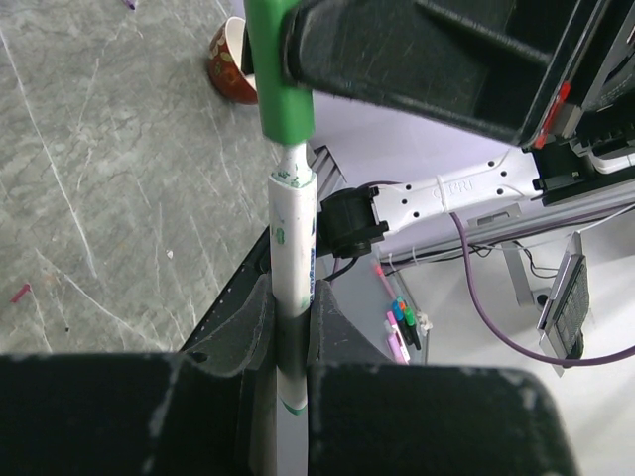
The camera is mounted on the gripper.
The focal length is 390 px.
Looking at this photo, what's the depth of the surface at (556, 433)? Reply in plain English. About 3.1 cm from the camera.
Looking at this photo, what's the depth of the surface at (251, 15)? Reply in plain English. About 7.5 cm from the camera.
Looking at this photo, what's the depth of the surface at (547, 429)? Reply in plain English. About 3.1 cm from the camera.
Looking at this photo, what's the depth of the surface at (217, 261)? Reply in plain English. About 44.9 cm from the camera.
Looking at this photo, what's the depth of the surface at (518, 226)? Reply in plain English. About 75.9 cm from the camera.
